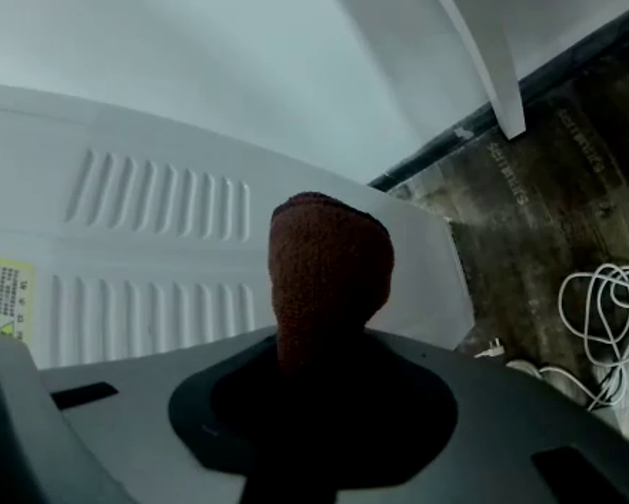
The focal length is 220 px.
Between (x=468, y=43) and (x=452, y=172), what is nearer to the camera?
(x=468, y=43)

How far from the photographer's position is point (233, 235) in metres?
0.156

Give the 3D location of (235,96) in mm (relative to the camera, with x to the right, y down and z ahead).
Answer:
(-138, -259, 298)

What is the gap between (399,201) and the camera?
340 mm

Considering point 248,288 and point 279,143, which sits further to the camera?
point 279,143

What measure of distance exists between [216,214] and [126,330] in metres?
0.096

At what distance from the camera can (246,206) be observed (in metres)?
0.168

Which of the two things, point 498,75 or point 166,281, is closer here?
point 166,281

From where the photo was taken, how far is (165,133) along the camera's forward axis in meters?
0.135

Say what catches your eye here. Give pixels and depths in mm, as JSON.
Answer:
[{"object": "cloth", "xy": [329, 259], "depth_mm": 88}]

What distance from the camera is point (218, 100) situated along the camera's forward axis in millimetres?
299

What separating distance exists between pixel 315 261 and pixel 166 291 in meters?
0.099

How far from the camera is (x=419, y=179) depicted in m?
0.555

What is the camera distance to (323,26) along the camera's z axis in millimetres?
204

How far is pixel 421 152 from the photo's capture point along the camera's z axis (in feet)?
1.635

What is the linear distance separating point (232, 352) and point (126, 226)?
10.4 cm

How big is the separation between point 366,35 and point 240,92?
0.223 meters

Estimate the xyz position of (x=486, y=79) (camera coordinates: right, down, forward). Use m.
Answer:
(0.306, -0.290, 0.242)
